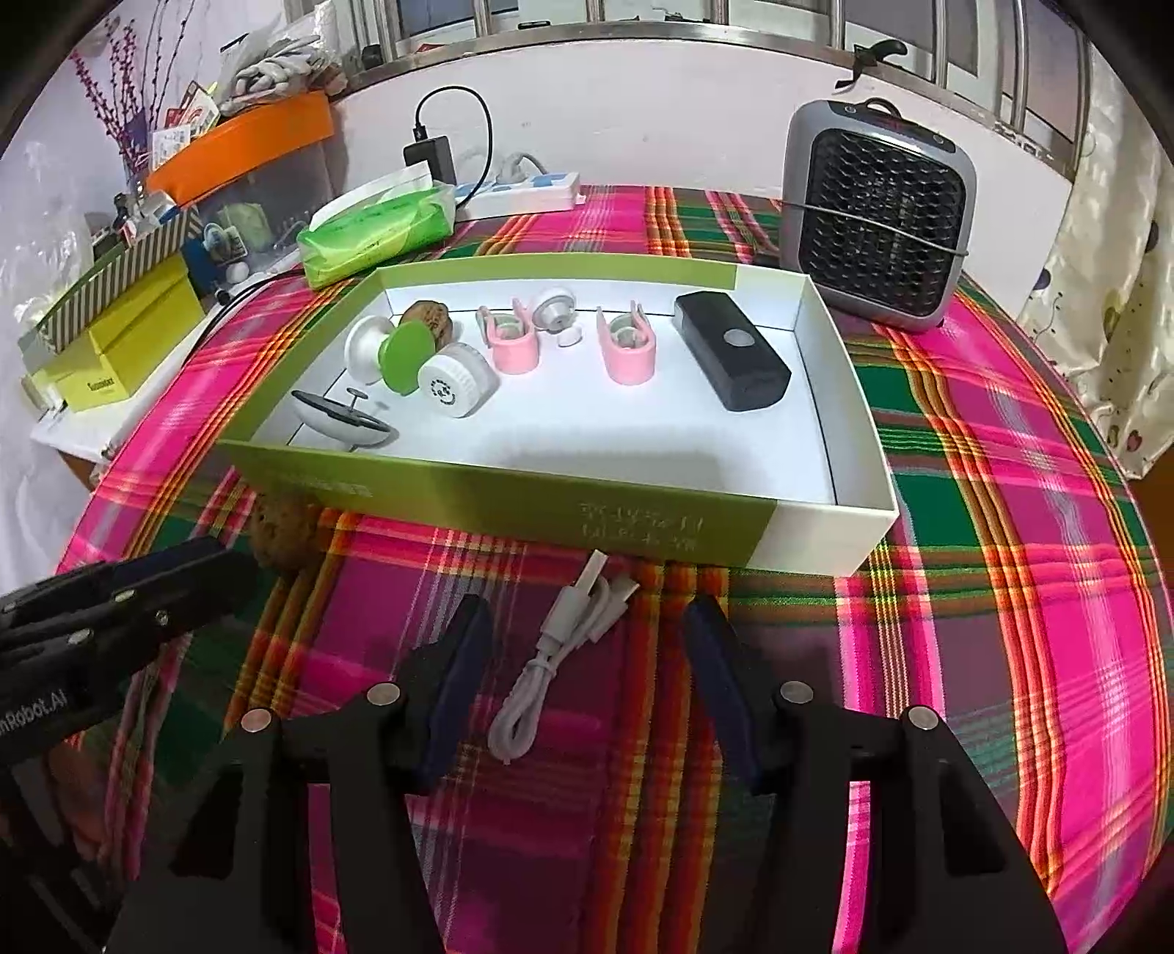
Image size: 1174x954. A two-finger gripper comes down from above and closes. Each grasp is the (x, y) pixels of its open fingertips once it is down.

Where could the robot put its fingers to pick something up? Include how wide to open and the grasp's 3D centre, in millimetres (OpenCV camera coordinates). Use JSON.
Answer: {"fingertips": [[306, 445], [401, 445]], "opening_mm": 51, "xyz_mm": [-96, -19, 168]}

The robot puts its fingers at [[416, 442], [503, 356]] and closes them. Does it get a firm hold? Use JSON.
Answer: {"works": true}

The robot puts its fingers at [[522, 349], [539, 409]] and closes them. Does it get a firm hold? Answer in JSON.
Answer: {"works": false, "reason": "misses"}

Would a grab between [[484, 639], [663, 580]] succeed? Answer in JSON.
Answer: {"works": false, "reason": "blocked"}

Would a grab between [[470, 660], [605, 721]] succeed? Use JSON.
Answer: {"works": true}

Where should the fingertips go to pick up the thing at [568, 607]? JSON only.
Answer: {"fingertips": [[513, 617], [623, 675]]}

